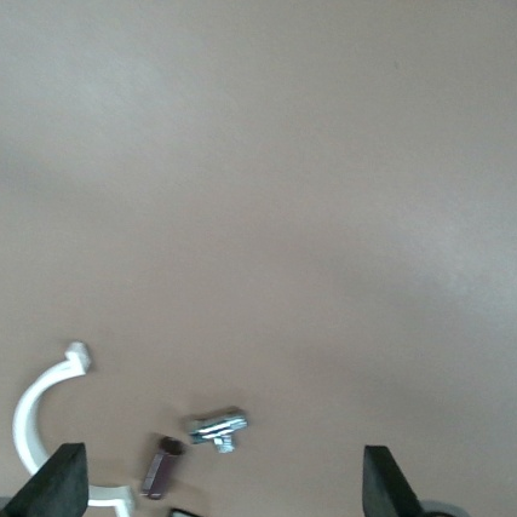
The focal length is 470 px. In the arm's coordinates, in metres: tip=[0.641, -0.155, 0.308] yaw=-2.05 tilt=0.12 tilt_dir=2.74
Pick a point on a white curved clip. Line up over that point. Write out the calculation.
White curved clip: pixel (28, 443)
Spot straight below the gripper: (240, 291)
Gap right in the picture: about -0.229 m
Gap up in the picture: about -0.161 m
Picture right, in the arm's axes = (cos(yaw), sin(yaw)) = (cos(-2.05), sin(-2.05)) = (-0.461, -0.887)
Picture up, in the arm's axes = (-sin(yaw), cos(yaw)) = (0.887, -0.461)
Move = gap right * picture right + gap up * picture up = -0.229 * (-0.461, -0.887) + (-0.161) * (0.887, -0.461) = (-0.037, 0.277) m
Goal = tip + move = (0.641, -0.155) + (-0.037, 0.277) = (0.604, 0.122) m
Length of the move = sqrt((-0.037)^2 + 0.277^2) = 0.279 m
Lined up already (within 0.02 m)? 0.279 >= 0.02, so no
